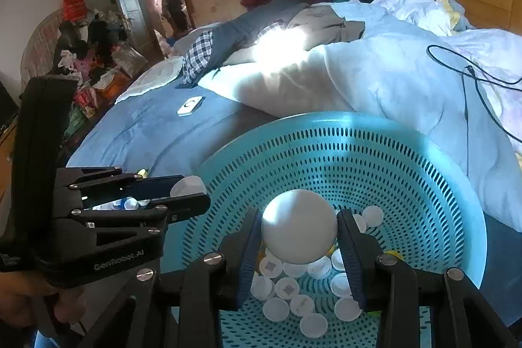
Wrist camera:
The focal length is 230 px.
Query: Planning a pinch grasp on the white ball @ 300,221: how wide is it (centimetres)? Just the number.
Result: 3.6
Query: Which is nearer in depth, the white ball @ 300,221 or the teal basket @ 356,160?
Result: white ball
